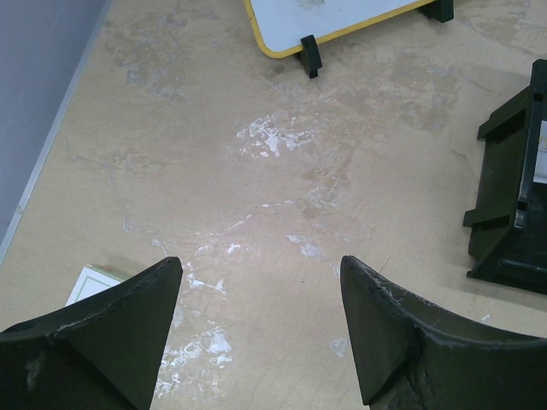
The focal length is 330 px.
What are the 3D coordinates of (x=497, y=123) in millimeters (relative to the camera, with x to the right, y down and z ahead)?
(198, -76, 296)

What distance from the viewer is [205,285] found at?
31.5cm

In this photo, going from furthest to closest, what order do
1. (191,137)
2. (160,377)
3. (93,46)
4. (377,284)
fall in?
(93,46) → (191,137) → (160,377) → (377,284)

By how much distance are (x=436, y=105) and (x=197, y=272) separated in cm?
29.4

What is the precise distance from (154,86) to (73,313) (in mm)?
323

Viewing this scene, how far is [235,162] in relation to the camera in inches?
13.20

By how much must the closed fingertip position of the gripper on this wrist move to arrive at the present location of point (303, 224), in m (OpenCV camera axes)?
(0.033, -0.009, 0.174)

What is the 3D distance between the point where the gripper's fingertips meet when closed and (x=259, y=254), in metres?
0.172

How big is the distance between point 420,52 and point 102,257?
15.31 inches

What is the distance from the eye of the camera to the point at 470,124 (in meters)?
0.335

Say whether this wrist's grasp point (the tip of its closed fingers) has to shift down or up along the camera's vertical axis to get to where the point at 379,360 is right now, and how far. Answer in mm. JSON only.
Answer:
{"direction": "down", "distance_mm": 19}

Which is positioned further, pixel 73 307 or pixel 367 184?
pixel 367 184

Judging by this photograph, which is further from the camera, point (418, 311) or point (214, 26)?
point (214, 26)

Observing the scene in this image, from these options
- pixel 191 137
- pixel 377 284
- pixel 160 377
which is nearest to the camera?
pixel 377 284

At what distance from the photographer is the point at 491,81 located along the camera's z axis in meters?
0.342

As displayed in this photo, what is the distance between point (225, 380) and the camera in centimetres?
30.0

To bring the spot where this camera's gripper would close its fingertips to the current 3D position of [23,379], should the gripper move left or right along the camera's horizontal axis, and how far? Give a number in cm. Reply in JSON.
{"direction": "left", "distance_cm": 3.4}

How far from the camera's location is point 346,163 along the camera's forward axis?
1.088 feet

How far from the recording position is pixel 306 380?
0.298 metres

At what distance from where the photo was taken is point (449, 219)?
1.046 ft

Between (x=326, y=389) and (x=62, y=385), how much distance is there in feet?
0.911

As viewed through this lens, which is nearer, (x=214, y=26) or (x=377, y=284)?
(x=377, y=284)

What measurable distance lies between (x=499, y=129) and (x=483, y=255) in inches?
4.64

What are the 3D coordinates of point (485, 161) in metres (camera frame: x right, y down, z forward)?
(0.203, -0.045, 0.322)

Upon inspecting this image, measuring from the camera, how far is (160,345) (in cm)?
12.0

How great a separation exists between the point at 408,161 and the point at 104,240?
12.22 inches

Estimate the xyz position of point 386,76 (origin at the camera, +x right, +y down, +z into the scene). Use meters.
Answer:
(0.114, -0.138, 0.346)
